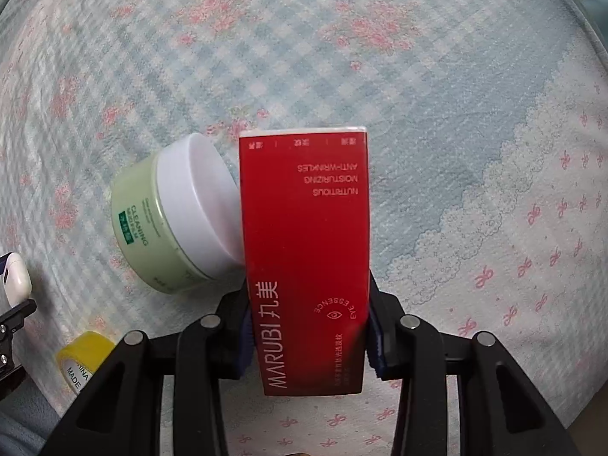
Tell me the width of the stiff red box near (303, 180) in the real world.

40mm

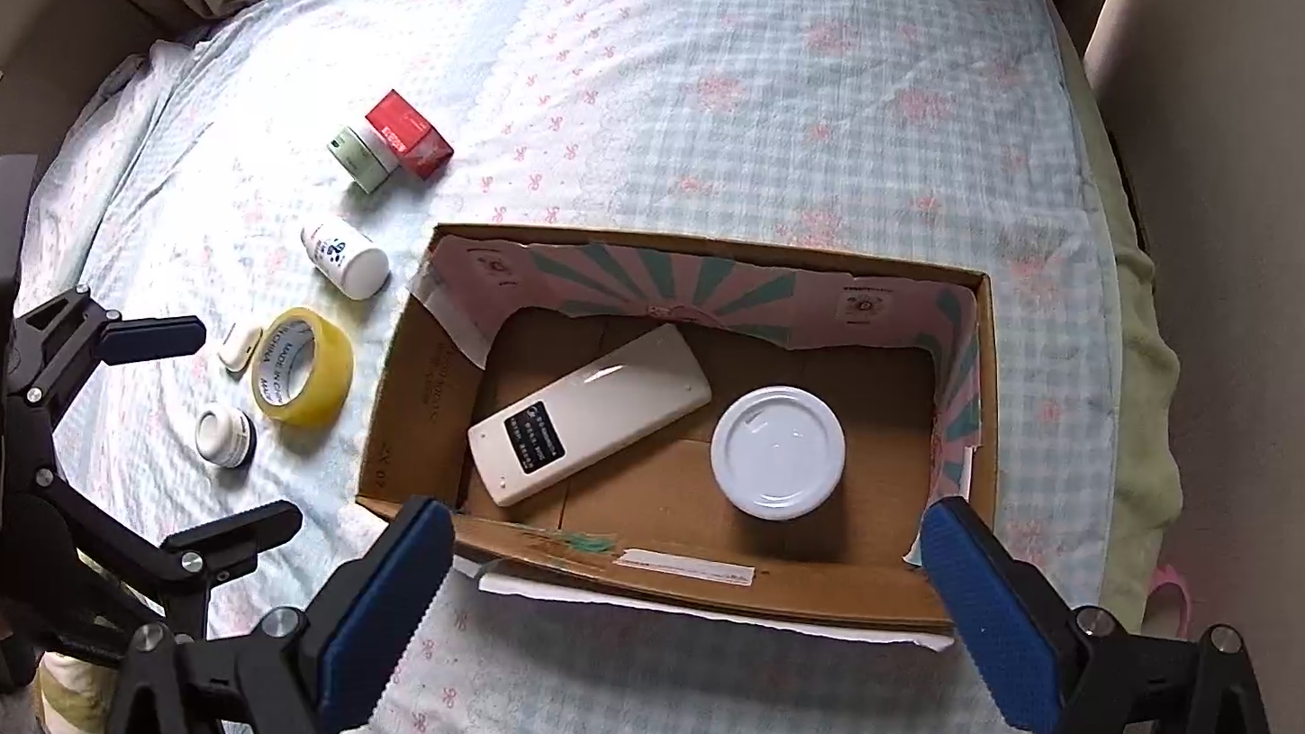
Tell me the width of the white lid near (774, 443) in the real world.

68mm

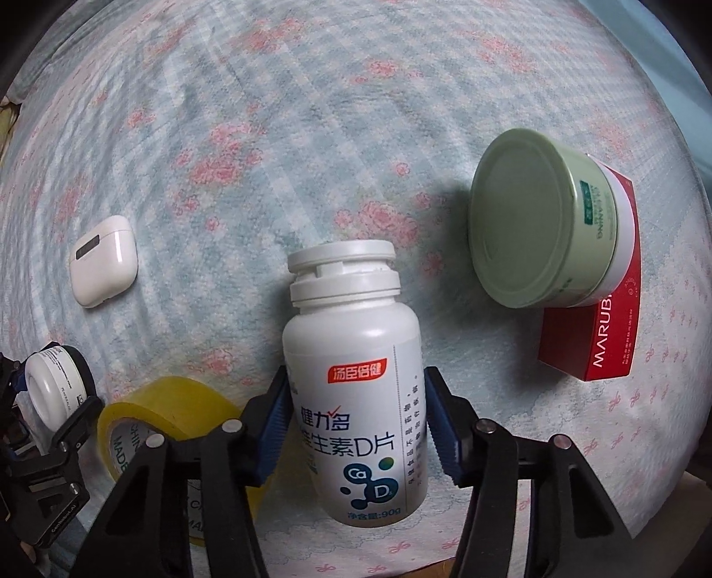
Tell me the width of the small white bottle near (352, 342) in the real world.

43mm

